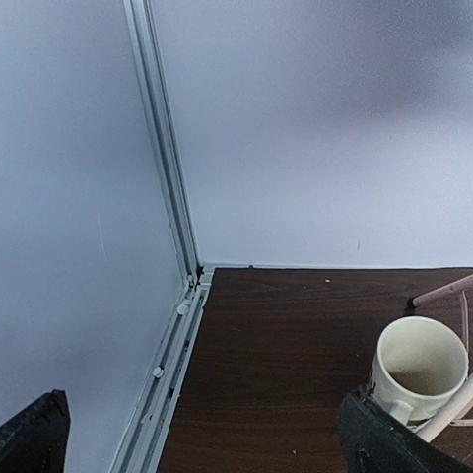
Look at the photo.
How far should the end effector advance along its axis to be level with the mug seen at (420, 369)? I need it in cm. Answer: 14.1
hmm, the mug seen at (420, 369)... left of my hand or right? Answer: right
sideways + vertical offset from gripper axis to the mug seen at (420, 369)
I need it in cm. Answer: right: 22.8, down: 14.8
